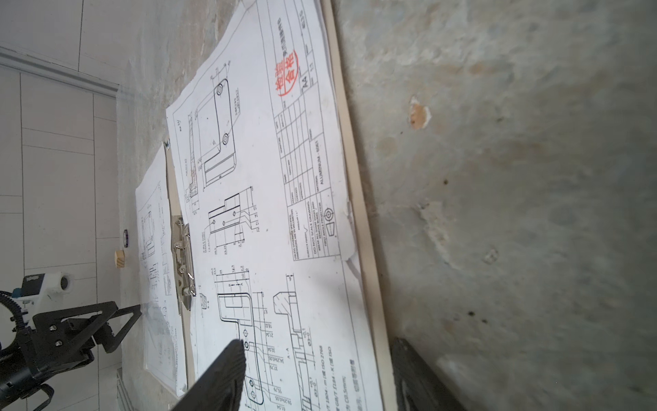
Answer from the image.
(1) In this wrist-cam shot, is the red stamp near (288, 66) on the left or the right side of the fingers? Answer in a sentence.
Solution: The side of the gripper that the red stamp near (288, 66) is on is the left.
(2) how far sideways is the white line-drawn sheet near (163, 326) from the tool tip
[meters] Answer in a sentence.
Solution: Seen from the wrist camera, the white line-drawn sheet near (163, 326) is offset from the fingertips by 0.223 m to the left.
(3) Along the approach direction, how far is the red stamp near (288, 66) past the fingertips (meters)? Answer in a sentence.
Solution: Ignoring sideways offset, the red stamp near (288, 66) is ahead of the fingertips along the gripper's pointing direction by 0.106 m.
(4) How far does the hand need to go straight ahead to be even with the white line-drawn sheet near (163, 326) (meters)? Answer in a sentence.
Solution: Measured along the approach axis, the fingertips are short of the white line-drawn sheet near (163, 326) by 0.177 m.
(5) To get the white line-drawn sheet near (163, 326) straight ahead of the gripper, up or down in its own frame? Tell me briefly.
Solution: Go down.
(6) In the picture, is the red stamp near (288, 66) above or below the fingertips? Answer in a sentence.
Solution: The red stamp near (288, 66) appears above the fingertips in the picture.
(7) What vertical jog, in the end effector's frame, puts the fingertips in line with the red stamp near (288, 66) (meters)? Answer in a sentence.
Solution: In the wrist camera image, the vertical offset of the red stamp near (288, 66) from the gripper's pointing line is 0.102 m up.
